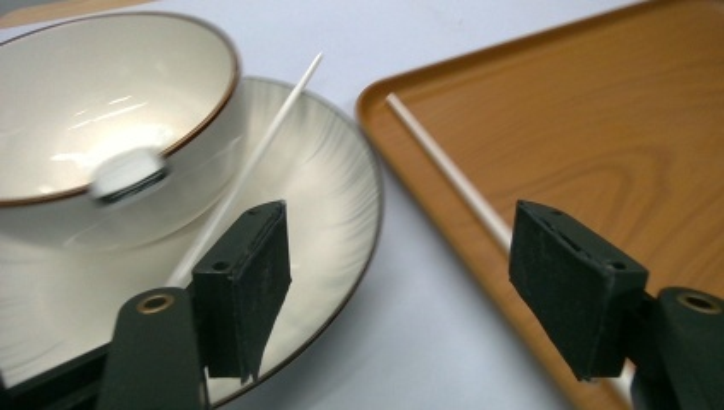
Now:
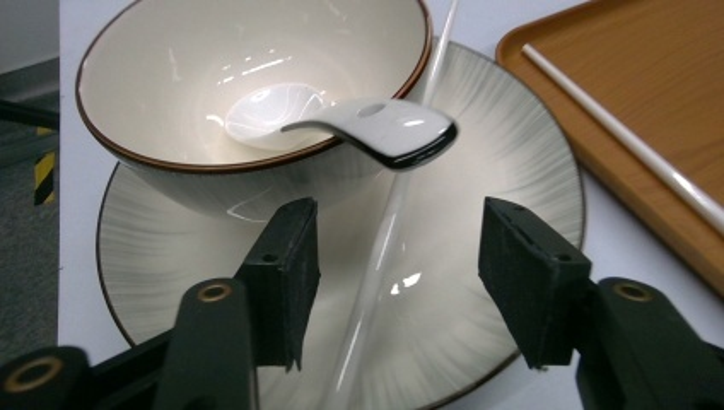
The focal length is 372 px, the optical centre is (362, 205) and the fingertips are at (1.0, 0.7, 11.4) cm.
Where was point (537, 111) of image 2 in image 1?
[364, 154]
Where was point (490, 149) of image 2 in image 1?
[331, 187]
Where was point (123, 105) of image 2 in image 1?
out of view
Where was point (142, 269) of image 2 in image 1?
out of view
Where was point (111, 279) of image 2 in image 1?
out of view
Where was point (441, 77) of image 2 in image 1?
[296, 124]
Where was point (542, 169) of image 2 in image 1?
[361, 206]
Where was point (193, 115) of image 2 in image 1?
[39, 156]
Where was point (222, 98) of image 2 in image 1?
[78, 139]
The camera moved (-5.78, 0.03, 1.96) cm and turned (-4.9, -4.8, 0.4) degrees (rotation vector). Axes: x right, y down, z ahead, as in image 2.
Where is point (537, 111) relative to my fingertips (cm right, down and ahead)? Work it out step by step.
In image 1: (364, 154)
Lens distortion: small
Corrected for the turn = (364, 154) rotated by (4.9, 4.8, -0.4) degrees = (395, 121)
Shift in x = 395 - 537 = -142 px
Pixels from centre = 395 - 362 = 33 px
Depth = (focal length × move right - pixels from centre × move ahead) / shift = (372 × (-5.78) - 33 × 1.96) / (-142) = (-2150.16 - 64.68) / (-142) = -2214.84 / (-142) = 15.6 cm
Right of the camera = (x - centre x) × depth / focal length = (537 - 362) × 15.6 / 372 = 7.3 cm
Down from the camera = (y - centre y) × depth / focal length = (111 - 205) × 15.6 / 372 = -3.9 cm
From the fingertips = (right, down, depth) - fingertips = (7.3, -3.9, 15.6) - (1.0, 0.7, 11.4) = (6.3, -4.6, 4.2) cm
Between the fingers? no
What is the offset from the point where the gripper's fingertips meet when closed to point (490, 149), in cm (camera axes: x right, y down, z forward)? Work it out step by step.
In image 1: (331, 187)
Lens distortion: small
Corrected for the turn = (331, 187) rotated by (4.9, 4.8, -0.4) degrees = (362, 155)
Shift in x = 362 - 490 = -128 px
Pixels from centre = 362 - 362 = 0 px
Depth = (focal length × move right - pixels from centre × move ahead) / shift = (372 × (-5.78) - 0 × 1.96) / (-128) = (-2150.16 - 0) / (-128) = -2150.16 / (-128) = 16.8 cm
Right of the camera = (x - centre x) × depth / focal length = (490 - 362) × 16.8 / 372 = 5.8 cm
Down from the camera = (y - centre y) × depth / focal length = (149 - 205) × 16.8 / 372 = -2.5 cm
From the fingertips = (right, down, depth) - fingertips = (5.8, -2.5, 16.8) - (1.0, 0.7, 11.4) = (4.8, -3.2, 5.4) cm
Between the fingers? no
